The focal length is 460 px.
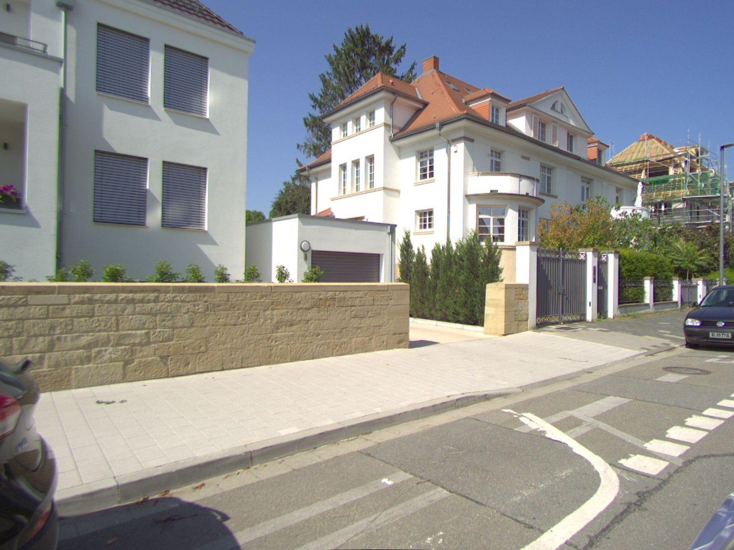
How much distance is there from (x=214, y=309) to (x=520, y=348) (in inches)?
248

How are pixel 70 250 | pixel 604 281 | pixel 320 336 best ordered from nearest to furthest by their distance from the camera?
pixel 320 336 < pixel 70 250 < pixel 604 281

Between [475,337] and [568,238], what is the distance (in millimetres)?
9508

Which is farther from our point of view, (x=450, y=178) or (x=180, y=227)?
(x=450, y=178)

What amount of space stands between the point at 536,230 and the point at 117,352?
1962cm

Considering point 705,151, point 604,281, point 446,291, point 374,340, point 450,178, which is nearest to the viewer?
point 374,340

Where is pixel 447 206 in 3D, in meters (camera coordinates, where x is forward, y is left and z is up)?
(21.60, -3.86, 3.16)

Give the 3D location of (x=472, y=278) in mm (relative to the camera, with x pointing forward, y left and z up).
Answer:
(12608, -2940, -101)

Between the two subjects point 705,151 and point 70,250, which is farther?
point 705,151

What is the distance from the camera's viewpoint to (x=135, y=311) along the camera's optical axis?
6.12 metres

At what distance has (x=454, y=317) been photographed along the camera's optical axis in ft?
42.7

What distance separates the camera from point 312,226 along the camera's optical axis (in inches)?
516

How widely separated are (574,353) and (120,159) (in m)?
11.4

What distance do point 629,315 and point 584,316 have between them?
250cm

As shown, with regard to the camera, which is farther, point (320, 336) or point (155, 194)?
point (155, 194)

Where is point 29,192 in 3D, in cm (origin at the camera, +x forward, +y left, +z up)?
(900, 655, 155)

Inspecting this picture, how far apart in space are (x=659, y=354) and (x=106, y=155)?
13.4 m

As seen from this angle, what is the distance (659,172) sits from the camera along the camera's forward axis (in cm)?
4401

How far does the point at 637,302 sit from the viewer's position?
1652 cm

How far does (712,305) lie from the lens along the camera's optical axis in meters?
10.7

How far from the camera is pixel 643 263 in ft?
55.5

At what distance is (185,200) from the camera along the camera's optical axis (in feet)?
40.6

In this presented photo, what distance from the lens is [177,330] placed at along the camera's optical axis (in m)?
6.47
